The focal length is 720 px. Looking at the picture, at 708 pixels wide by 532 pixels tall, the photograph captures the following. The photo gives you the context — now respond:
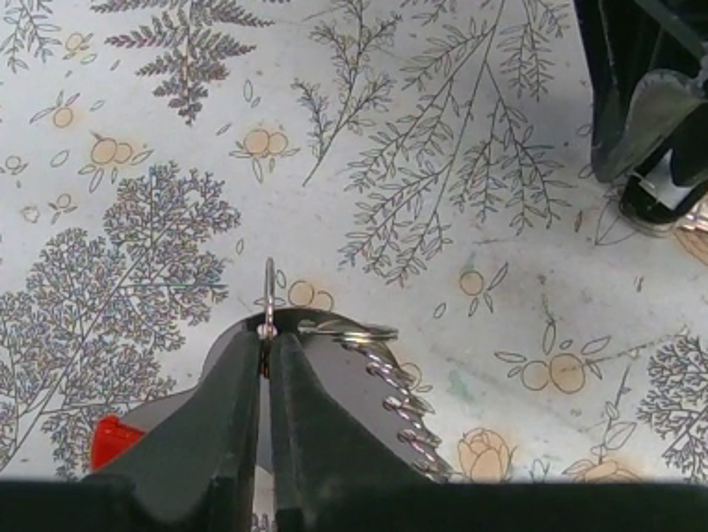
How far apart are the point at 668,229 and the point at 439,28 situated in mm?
109

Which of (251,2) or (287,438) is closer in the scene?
(287,438)

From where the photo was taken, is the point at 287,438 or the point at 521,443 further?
the point at 521,443

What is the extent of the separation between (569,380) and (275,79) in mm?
150

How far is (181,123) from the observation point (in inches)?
10.64

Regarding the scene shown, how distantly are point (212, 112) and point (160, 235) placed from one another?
51mm

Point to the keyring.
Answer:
[119,443]

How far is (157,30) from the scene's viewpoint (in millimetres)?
281

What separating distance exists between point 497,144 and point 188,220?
0.374ft

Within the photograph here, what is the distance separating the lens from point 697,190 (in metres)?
0.246

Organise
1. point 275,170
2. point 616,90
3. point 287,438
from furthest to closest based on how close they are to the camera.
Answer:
point 275,170 → point 616,90 → point 287,438

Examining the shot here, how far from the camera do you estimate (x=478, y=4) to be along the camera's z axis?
278 millimetres

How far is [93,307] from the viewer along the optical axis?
253 mm

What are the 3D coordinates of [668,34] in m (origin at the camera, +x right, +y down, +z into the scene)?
(0.070, -0.052, 0.169)

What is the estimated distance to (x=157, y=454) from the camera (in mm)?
84

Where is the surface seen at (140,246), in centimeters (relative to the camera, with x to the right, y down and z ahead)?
(-7.8, -0.7, 25.8)

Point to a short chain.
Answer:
[402,399]

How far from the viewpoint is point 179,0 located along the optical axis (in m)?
0.284

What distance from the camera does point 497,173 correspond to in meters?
0.260
